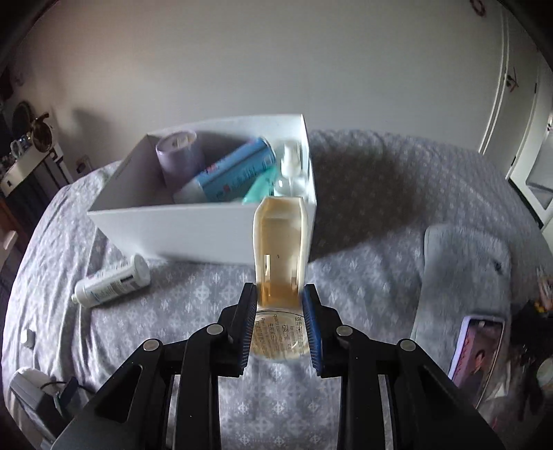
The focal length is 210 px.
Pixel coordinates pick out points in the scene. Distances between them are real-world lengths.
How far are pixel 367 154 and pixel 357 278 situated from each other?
0.298m

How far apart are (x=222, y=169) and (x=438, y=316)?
1.232 feet

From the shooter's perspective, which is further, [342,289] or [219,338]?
[342,289]

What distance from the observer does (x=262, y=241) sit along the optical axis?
0.384 feet

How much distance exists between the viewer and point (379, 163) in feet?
1.303

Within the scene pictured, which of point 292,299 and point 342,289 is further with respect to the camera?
point 342,289

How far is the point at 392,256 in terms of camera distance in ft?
0.894

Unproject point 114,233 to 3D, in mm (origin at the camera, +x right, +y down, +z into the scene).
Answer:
(-222, -1, 234)

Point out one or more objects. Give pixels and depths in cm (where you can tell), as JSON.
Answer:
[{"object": "grey folded cloth", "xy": [463, 277]}, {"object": "lilac jar", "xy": [178, 156], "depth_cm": 32.2}, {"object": "clear pump bottle", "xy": [290, 173]}, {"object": "white box", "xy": [173, 225], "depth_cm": 21.6}, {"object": "phone", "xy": [479, 349]}, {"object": "blue tube", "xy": [238, 169], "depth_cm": 34.3}]

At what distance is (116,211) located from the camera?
0.197 m

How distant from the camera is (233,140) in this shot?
37.4 cm

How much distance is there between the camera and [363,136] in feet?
1.561

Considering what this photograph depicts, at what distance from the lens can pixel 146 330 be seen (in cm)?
22.2

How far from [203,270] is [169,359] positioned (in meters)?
0.216

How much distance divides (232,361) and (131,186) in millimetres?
352

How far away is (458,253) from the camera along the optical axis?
20.8 cm

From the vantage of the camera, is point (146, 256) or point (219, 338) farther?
point (146, 256)

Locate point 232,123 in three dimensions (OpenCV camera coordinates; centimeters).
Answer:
(-7.8, -20.0, 34.6)
